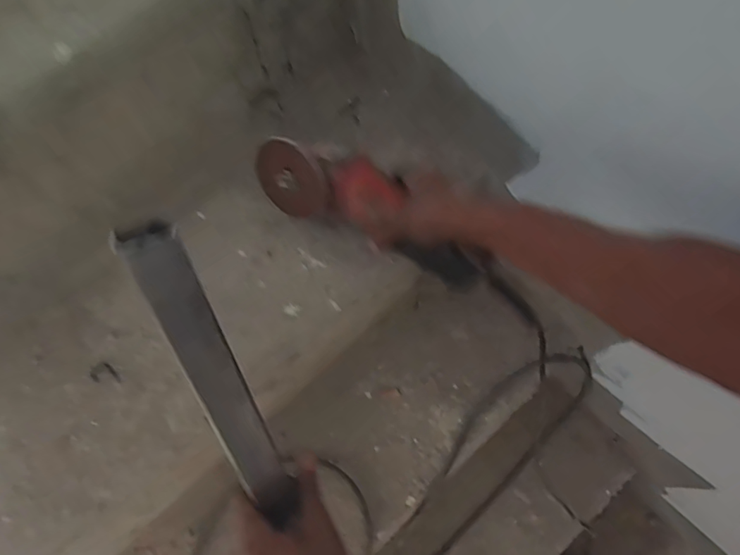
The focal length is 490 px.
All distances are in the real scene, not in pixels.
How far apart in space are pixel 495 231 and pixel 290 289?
259 millimetres

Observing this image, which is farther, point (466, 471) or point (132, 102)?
point (466, 471)

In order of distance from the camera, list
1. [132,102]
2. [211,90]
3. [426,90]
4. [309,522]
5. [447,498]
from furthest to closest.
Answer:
[447,498] → [426,90] → [211,90] → [132,102] → [309,522]

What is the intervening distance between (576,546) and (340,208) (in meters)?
0.941

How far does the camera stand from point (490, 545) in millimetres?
852

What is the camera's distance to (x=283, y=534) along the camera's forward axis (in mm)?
393

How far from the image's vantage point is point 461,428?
0.708m

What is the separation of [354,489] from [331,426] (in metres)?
0.091

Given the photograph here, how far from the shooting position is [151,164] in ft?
1.750

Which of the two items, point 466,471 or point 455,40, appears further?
point 466,471

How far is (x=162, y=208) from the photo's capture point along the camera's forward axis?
57.5 cm

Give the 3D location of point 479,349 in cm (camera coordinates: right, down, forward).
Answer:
(16.6, 10.9, 74.0)

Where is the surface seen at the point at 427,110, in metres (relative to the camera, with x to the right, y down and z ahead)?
(0.074, -0.215, 0.629)

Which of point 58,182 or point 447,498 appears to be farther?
point 447,498

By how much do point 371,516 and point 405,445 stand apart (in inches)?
4.15

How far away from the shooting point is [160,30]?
0.438m

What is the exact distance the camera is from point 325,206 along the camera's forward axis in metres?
0.516

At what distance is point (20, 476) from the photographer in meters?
0.517

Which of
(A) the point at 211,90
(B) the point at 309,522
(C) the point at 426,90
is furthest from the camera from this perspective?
(C) the point at 426,90

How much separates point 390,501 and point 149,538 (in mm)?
337

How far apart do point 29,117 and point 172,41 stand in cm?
14.1

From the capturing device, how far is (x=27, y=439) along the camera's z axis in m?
0.532

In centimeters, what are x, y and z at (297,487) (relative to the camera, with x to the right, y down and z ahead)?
(-6.2, 18.0, 41.9)
